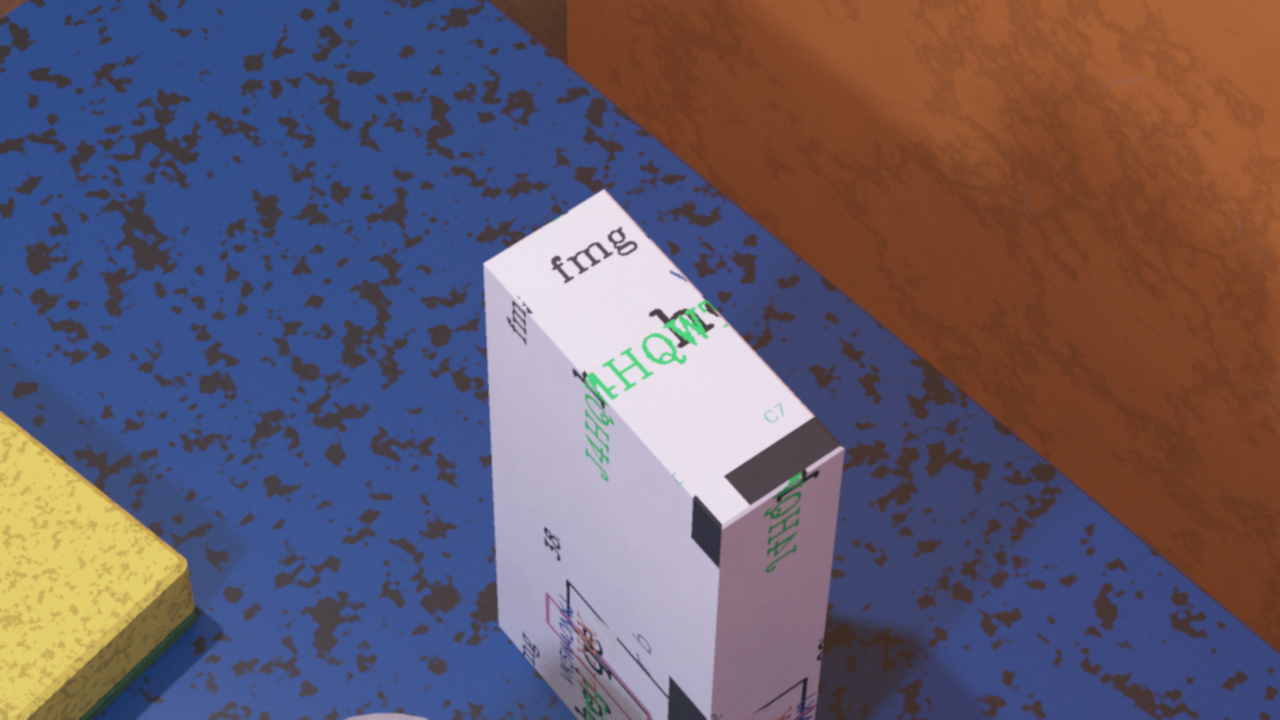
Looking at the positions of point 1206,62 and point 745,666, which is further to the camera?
point 1206,62

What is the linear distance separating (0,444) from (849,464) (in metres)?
0.25

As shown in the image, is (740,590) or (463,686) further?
(463,686)

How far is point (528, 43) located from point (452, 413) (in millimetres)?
140

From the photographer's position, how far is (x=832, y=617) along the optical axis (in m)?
1.06

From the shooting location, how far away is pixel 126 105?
3.795 ft

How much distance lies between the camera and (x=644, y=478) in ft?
2.92

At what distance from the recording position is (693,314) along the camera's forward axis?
0.90 metres

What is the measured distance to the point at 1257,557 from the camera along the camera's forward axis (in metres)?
1.33

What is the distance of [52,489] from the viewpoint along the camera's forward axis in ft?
3.42

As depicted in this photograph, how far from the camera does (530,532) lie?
38.84 inches

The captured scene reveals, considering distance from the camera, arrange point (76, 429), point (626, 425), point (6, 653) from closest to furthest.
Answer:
point (626, 425) < point (6, 653) < point (76, 429)

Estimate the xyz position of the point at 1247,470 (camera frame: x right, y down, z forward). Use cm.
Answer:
(21.3, 3.9, 130.0)

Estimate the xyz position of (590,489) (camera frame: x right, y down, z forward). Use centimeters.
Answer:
(-1.2, 3.2, 92.7)

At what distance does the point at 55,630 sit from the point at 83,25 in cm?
23.9

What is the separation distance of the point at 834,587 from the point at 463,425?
0.12 meters

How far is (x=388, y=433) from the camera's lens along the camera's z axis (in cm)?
109.3
